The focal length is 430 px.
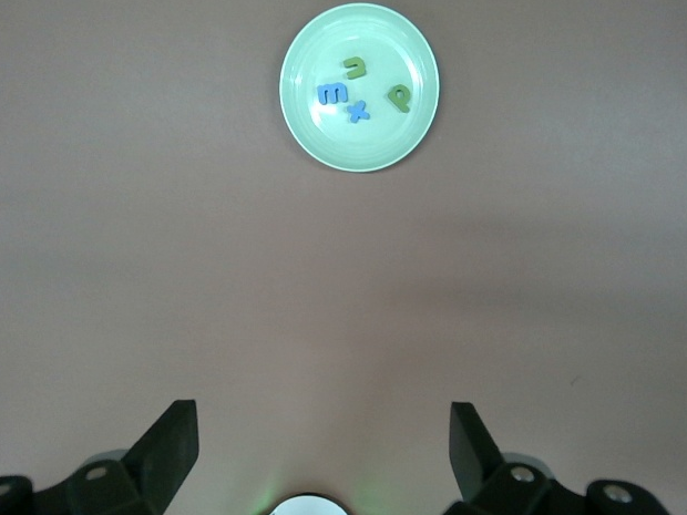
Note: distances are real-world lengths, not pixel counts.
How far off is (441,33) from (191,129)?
0.35 meters

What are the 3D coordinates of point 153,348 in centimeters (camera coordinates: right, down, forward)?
(-29.2, 14.0, 65.9)

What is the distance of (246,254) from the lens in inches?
24.35

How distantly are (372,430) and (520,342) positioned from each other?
0.26m

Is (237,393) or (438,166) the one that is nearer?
(438,166)

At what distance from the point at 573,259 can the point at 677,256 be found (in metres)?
0.14

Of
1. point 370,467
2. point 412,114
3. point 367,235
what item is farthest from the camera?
point 370,467

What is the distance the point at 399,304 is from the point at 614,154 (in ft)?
1.15

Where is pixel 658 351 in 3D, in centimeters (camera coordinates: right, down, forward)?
(46.5, 13.9, 61.9)

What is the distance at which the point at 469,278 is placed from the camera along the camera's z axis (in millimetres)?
609

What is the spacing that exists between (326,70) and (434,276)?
313 millimetres

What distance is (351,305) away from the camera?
2.056 ft

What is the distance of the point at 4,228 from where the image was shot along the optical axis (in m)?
0.63

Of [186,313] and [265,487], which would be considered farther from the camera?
[265,487]

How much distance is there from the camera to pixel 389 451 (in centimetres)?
67.7

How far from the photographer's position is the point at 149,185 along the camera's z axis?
0.60 meters

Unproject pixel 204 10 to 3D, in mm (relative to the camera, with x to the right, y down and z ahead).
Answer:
(-178, -316, 552)

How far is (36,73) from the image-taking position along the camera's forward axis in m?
0.58

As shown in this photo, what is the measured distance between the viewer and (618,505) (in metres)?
0.09

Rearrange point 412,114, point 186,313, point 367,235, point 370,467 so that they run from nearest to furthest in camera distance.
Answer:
point 412,114 → point 367,235 → point 186,313 → point 370,467

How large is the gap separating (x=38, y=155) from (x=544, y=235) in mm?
714

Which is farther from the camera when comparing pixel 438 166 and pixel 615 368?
pixel 615 368

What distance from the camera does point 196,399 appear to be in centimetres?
67.4
